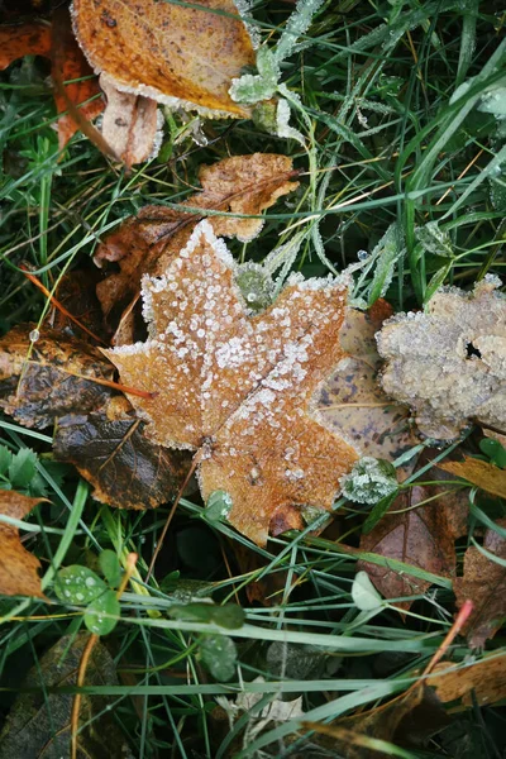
Please work out how wide the small green leaf located at (79, 585) is. Answer: roughly 1.3 cm
How far does the small green leaf located at (79, 585) lie from the point of view of this shot? Answer: roughly 26.5 cm
